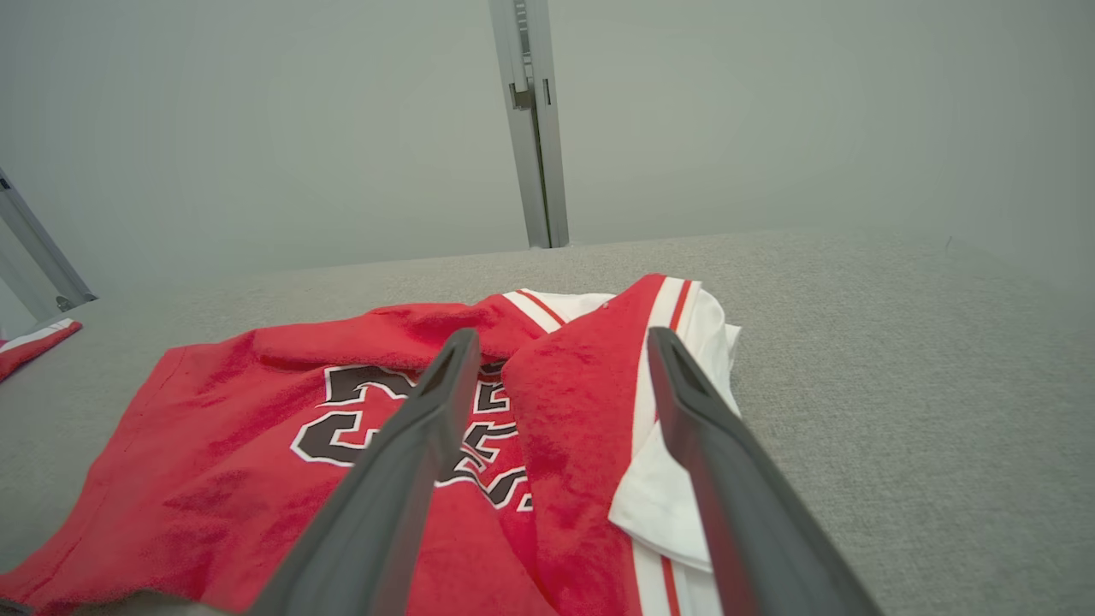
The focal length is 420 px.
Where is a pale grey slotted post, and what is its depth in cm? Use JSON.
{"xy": [549, 212], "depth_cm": 71.9}
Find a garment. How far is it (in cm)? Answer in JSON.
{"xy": [257, 413], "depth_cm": 25.1}
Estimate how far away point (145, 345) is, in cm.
36.0
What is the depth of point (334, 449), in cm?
21.6
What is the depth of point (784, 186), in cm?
66.1
